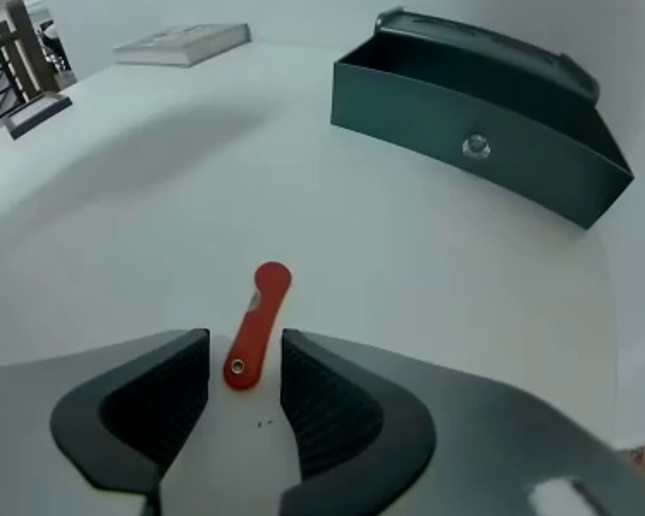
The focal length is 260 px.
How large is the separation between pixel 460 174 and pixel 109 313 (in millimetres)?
262

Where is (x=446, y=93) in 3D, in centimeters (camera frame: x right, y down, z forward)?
(9.6, -11.2, 16.5)

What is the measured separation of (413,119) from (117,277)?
24.1 centimetres

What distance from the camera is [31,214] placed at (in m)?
0.133

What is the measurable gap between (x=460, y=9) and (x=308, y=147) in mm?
325

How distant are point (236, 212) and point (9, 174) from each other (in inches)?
11.98

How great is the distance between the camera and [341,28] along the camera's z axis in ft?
1.082

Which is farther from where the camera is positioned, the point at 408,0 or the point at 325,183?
the point at 408,0

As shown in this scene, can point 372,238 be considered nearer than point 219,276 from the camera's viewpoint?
No

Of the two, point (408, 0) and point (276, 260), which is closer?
point (276, 260)

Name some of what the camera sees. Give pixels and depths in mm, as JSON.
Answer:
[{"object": "dark green box", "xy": [482, 141], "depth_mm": 181}, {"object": "grey book", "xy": [183, 40], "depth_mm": 295}]

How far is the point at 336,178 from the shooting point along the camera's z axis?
0.185 meters

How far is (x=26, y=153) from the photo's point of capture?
170 millimetres

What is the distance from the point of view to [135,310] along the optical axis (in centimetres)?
11.9

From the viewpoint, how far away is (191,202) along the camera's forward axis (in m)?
0.161

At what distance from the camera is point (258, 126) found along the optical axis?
0.216 metres

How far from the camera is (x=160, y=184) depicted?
6.57 inches

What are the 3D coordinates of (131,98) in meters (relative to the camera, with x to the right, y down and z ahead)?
(-0.251, -0.213, 0.243)
